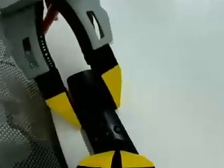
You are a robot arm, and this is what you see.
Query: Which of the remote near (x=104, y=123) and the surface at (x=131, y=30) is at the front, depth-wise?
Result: The remote near (x=104, y=123)
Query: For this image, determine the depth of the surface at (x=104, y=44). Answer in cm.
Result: 13.1 cm
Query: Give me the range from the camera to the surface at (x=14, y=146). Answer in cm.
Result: 14.7 cm
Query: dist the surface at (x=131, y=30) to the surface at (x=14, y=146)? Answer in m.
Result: 0.260 m
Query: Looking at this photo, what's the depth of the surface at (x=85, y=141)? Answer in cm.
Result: 14.5 cm
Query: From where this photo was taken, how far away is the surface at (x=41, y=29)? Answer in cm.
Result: 10.9 cm
